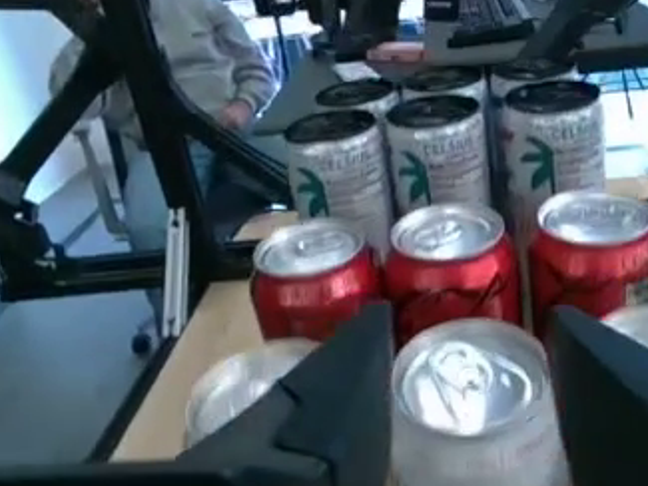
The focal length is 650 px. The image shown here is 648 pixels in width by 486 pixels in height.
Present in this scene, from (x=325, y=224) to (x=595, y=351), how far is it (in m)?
0.261

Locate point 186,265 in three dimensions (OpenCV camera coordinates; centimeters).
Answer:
(-15.9, 2.6, 81.0)

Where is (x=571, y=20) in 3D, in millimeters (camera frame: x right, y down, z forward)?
(285, -257, 706)

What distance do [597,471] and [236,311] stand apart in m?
0.721

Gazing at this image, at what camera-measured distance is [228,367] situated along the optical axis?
0.250 m

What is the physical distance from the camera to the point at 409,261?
29.2 centimetres

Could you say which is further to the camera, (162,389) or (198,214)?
(198,214)

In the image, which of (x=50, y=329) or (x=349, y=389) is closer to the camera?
(x=349, y=389)

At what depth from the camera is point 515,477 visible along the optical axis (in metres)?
0.201

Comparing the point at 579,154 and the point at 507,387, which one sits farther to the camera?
the point at 579,154

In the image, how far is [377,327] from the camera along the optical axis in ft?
0.312

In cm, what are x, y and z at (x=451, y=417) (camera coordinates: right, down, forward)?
(4.1, 5.5, 20.4)

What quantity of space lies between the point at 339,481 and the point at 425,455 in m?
0.151

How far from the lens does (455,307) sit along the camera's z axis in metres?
0.286

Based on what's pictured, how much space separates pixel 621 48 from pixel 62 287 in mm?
935

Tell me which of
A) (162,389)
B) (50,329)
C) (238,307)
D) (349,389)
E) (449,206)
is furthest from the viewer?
(50,329)

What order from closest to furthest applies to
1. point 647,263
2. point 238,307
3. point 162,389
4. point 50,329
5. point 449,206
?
point 647,263
point 449,206
point 162,389
point 238,307
point 50,329

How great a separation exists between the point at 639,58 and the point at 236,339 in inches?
32.15

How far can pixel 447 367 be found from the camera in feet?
0.734

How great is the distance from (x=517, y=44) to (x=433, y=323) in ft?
3.007

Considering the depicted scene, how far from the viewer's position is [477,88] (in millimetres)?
393

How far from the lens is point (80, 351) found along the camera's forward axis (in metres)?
2.371

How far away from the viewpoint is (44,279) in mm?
927
